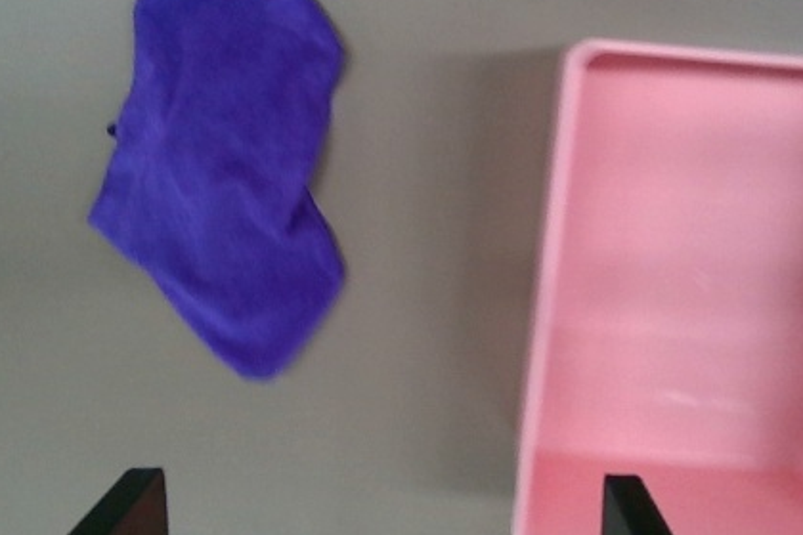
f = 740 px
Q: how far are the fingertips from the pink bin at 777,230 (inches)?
16
